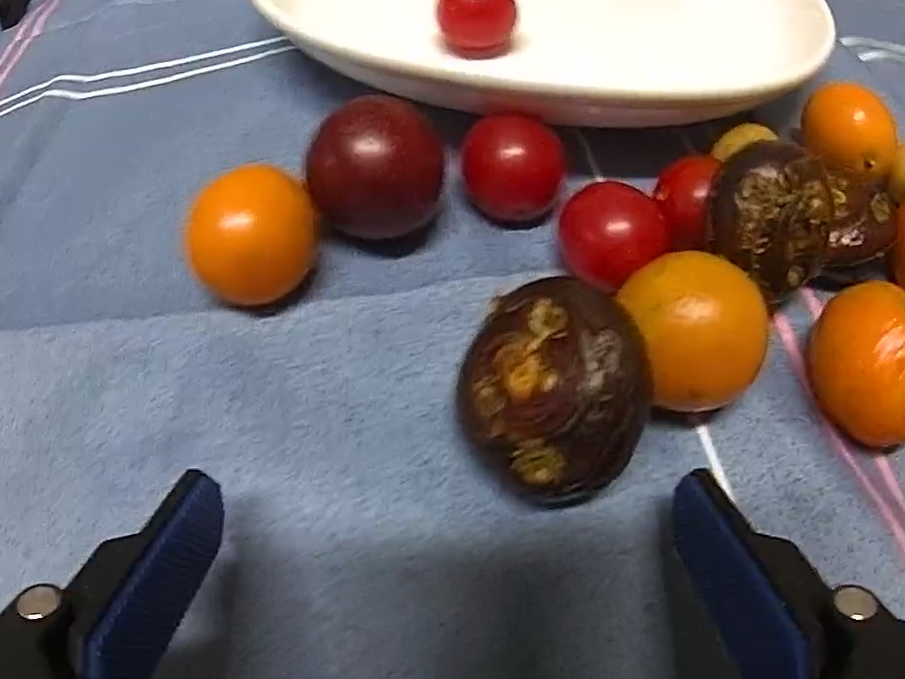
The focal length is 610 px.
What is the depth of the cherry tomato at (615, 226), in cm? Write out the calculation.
Physical span ≈ 2.8 cm
Endpoints: (565, 264), (651, 199)
Span in pixels = √((651 − 565)² + (264 − 199)²) = 108 px
Depth = focal length × physical span / span in pixels = 610 × 2.8 / 108 = 15.8 cm
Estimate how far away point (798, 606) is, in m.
0.067
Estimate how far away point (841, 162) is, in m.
0.171
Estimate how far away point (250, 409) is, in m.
0.142
